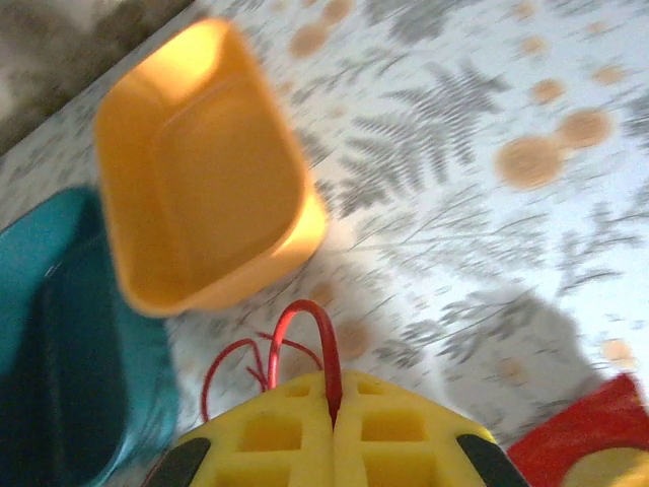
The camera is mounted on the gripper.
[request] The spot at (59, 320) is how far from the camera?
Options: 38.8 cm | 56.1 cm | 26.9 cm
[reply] 38.8 cm
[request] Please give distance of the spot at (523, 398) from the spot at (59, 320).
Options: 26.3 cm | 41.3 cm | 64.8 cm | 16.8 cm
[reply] 41.3 cm
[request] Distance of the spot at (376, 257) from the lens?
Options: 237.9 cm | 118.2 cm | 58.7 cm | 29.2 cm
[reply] 29.2 cm
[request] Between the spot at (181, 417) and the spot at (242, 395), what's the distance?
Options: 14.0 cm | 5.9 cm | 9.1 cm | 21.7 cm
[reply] 5.9 cm
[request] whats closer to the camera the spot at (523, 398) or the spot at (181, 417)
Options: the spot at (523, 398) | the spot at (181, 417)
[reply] the spot at (523, 398)
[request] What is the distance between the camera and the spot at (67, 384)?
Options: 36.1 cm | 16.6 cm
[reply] 36.1 cm
